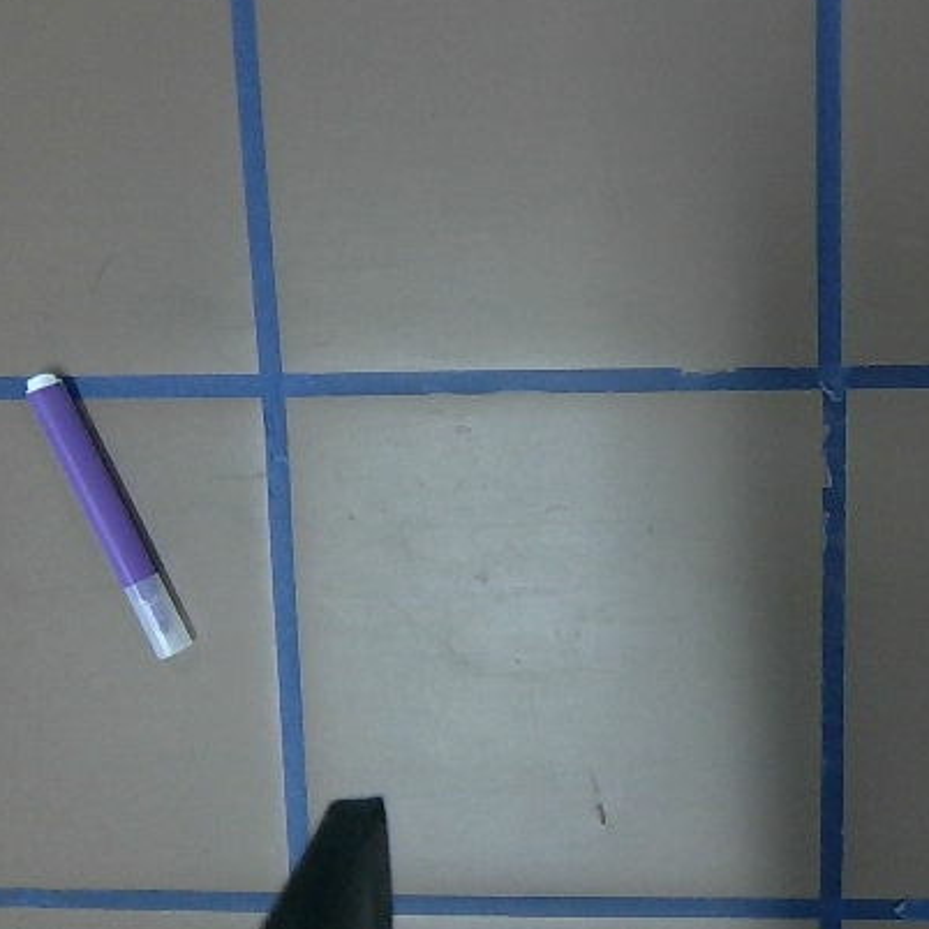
To line the gripper up with the purple pen @ <56, 414>, it needs to move 10.2 in left.
In the wrist camera frame, the gripper points at the purple pen @ <56, 414> by going up.
